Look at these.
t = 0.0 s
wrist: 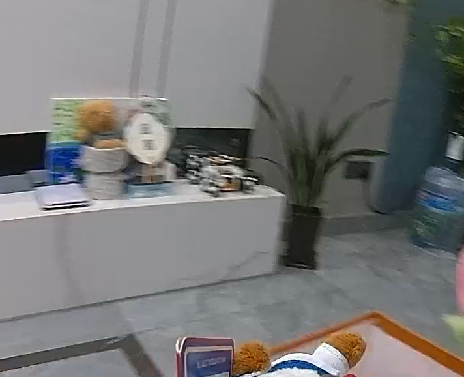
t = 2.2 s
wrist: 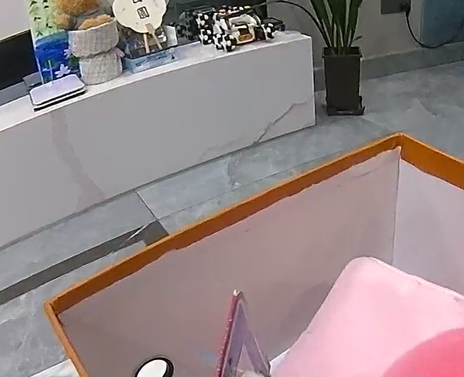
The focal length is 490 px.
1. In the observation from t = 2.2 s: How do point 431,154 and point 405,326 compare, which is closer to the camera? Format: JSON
{"answer": "point 405,326"}
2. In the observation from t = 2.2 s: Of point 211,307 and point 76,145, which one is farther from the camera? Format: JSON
{"answer": "point 76,145"}
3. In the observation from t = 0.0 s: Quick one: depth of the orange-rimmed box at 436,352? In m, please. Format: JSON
{"answer_m": 0.40}
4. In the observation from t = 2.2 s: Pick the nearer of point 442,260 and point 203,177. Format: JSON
{"answer": "point 442,260"}
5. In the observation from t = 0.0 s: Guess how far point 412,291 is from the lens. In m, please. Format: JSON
{"answer_m": 1.72}
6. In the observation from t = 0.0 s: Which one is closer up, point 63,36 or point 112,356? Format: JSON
{"answer": "point 112,356"}
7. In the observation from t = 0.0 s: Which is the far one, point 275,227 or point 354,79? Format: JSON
{"answer": "point 354,79"}
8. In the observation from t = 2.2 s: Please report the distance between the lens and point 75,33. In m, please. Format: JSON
{"answer_m": 1.20}
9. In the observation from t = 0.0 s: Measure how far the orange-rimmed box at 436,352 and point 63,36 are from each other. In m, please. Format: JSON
{"answer_m": 1.40}
